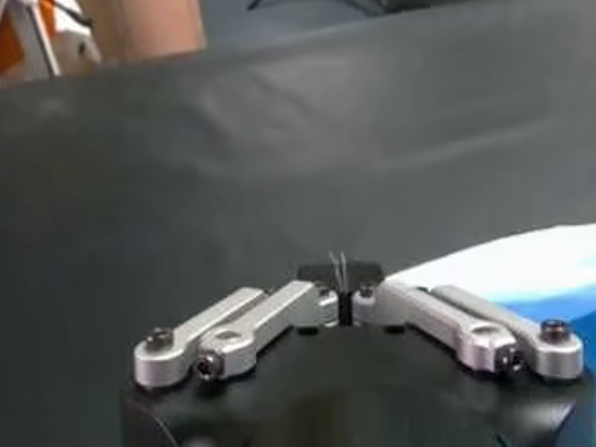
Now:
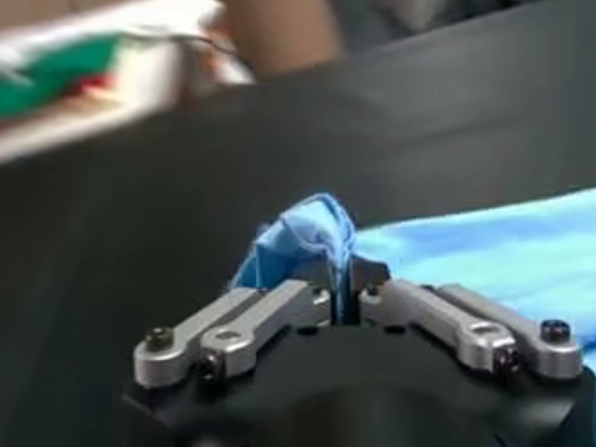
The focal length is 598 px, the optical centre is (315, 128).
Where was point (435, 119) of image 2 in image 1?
[283, 154]
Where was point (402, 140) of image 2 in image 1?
[245, 180]
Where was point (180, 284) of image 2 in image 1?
out of view
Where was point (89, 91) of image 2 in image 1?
out of view
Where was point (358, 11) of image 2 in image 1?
out of view
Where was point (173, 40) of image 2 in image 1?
out of view
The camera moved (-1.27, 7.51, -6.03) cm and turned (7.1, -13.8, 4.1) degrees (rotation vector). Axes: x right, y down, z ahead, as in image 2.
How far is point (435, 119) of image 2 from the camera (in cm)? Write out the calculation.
Match in image 1: (283, 154)
Lens distortion: small
Corrected for the turn = (283, 154) rotated by (-7.1, 13.8, -4.1) degrees = (434, 227)
Shift in y = 227 - 119 = 108 px
Pixels from centre = 227 - 128 = 99 px
Depth = (focal length * move down - pixels from centre * move ahead) / shift = (598 * 7.51 - 99 * (-6.03)) / 108 = (4490.98 - (-596.97)) / 108 = 5087.95 / 108 = 47.1 cm
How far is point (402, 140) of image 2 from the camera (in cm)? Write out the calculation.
Match in image 1: (245, 180)
Lens distortion: small
Corrected for the turn = (245, 180) rotated by (-7.1, 13.8, -4.1) degrees = (397, 256)
Shift in y = 256 - 140 = 116 px
Pixels from centre = 256 - 128 = 128 px
Depth = (focal length * move down - pixels from centre * move ahead) / shift = (598 * 7.51 - 128 * (-6.03)) / 116 = (4490.98 - (-771.84)) / 116 = 5262.82 / 116 = 45.4 cm
